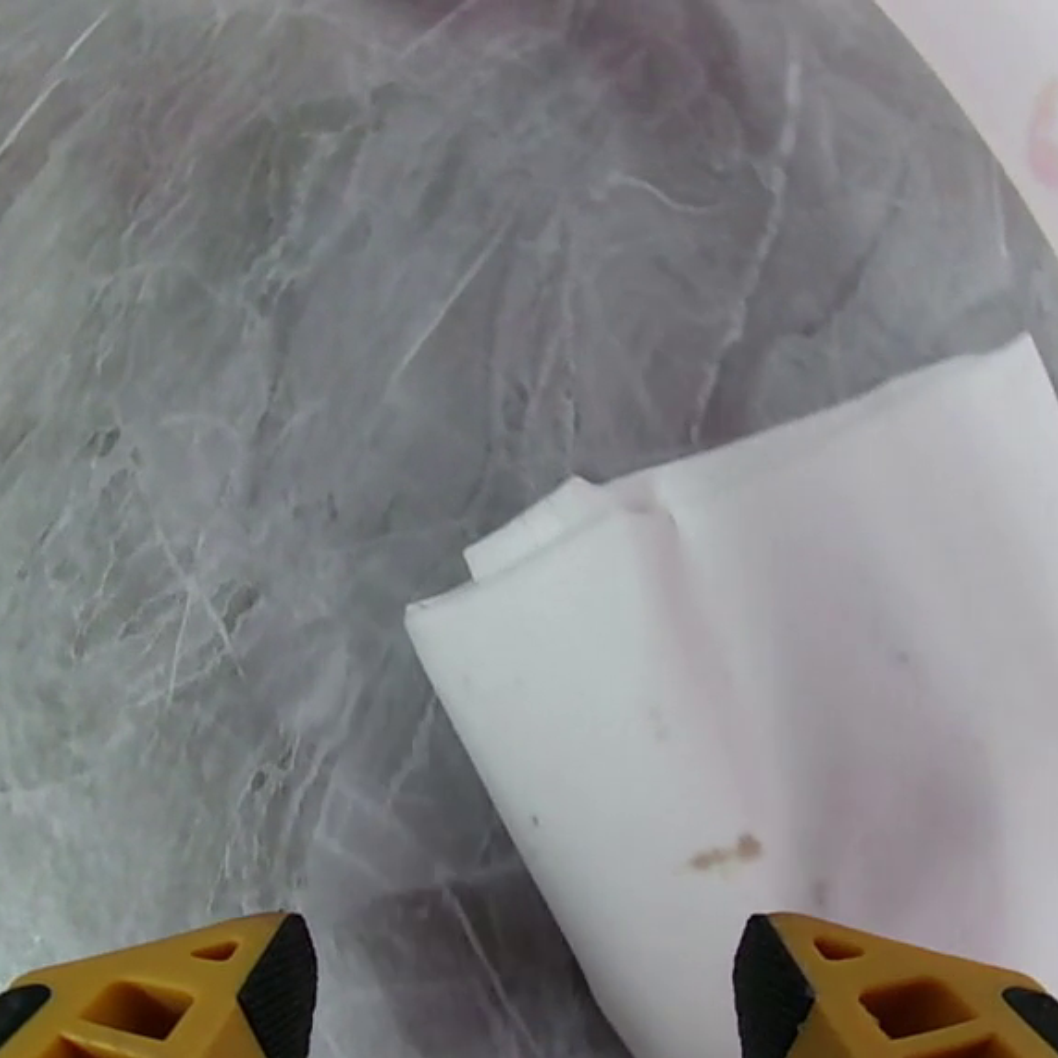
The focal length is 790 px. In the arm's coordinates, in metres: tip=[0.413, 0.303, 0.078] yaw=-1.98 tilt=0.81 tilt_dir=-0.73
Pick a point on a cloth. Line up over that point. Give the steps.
Cloth: at (827, 664)
Going straight down, the gripper lands at: (434, 891)
Error right in the image ≈ 0.083 m
Error up in the image ≈ 0.047 m
Image right, in the arm's axes = (cos(yaw), sin(yaw)) = (cos(-1.98), sin(-1.98)) = (-0.398, -0.917)
Image up, in the arm's axes = (-sin(yaw), cos(yaw)) = (0.917, -0.398)
Move = error right * image right + error up * image up = 0.083 * (-0.398, -0.917) + 0.047 * (0.917, -0.398) = (0.010, -0.095) m
New position = tip + move = (0.413, 0.303) + (0.010, -0.095) = (0.423, 0.208) m
Distance to move = sqrt(0.010^2 + (-0.095)^2) = 0.096 m
Lined up before moving (within 0.02 m)? 0.096 >= 0.02, so no
